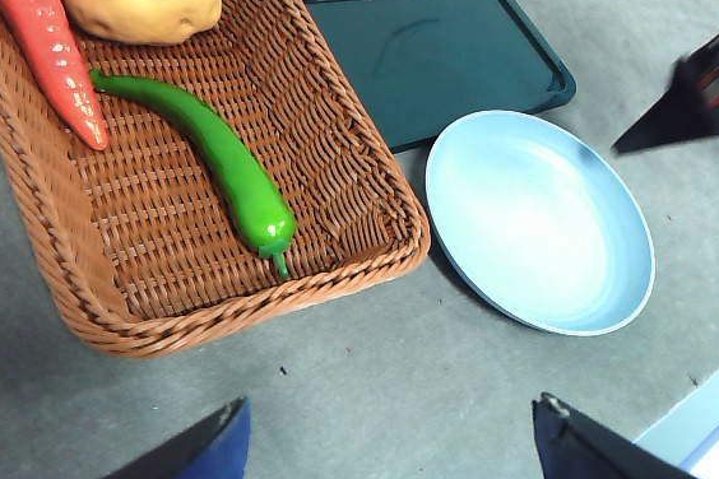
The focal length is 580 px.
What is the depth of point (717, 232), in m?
0.55
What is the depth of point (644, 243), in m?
0.47
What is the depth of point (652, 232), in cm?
51.3
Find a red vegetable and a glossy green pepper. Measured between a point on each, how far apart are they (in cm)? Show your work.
Red vegetable: at (35, 13), depth ≈ 31.6 cm
Glossy green pepper: at (261, 214), depth ≈ 32.1 cm
Offset across the image ≈ 16.5 cm
Depth offset = 32.1 - 31.6 = 0.5 cm
Straight-line distance = sqrt(offset across the image^2 + depth offset^2) = sqrt(16.5^2 + 0.5^2) = 16.5 cm
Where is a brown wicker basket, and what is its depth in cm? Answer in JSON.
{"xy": [151, 274], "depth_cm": 32.3}
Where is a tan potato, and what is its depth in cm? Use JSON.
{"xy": [134, 17], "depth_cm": 35.2}
